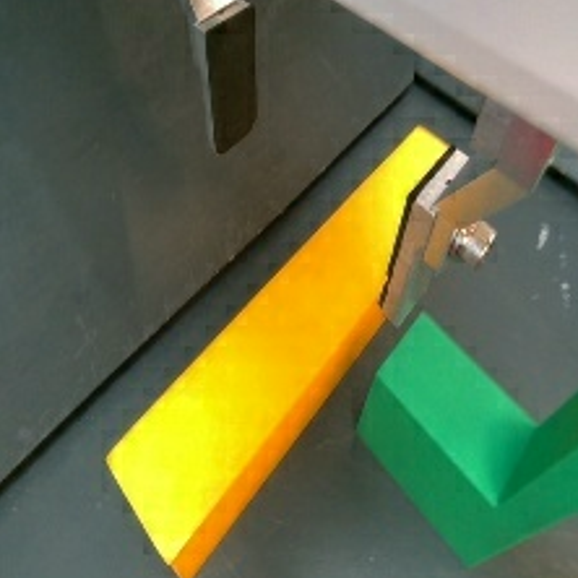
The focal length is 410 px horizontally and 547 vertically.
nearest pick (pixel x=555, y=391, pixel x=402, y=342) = pixel x=402, y=342
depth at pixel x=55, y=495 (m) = 0.17
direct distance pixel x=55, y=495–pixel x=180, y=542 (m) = 0.07
